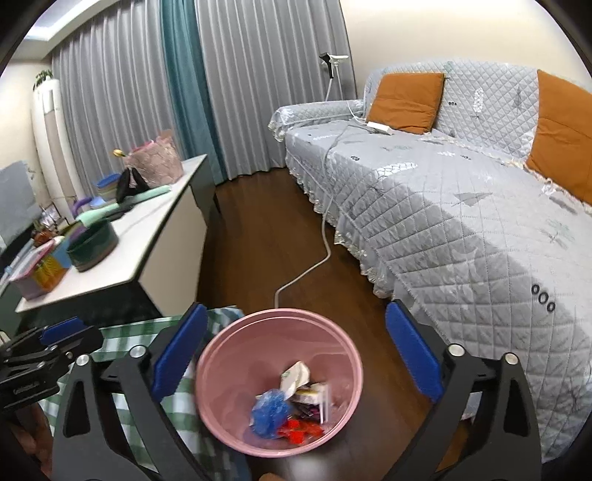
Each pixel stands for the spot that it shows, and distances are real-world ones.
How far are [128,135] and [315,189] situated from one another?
1910 mm

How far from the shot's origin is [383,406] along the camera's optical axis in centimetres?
41.8

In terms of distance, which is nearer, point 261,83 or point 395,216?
point 395,216

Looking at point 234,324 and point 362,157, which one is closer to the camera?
point 234,324

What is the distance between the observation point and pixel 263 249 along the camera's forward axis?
1059 millimetres

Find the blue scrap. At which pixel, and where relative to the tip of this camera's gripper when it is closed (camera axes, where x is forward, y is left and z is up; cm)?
(270, 409), offset (19.6, 4.6, -26.2)

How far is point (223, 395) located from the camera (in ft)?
1.071

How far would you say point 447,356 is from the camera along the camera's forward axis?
6.2 centimetres

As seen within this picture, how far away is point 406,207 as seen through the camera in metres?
0.425

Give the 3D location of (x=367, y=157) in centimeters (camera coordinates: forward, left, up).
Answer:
(60.3, -20.9, 24.6)

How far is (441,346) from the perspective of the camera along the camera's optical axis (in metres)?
0.069

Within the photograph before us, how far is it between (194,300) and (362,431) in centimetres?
55.9

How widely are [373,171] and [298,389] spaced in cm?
55.1

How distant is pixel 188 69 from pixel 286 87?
919mm

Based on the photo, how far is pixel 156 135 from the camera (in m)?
1.645

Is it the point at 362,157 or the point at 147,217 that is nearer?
the point at 147,217

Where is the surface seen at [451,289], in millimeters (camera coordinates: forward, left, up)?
(328, -275, -83)

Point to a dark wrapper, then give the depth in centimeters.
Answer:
(309, 409), 39.5 centimeters

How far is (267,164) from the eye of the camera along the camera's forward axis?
6.929ft
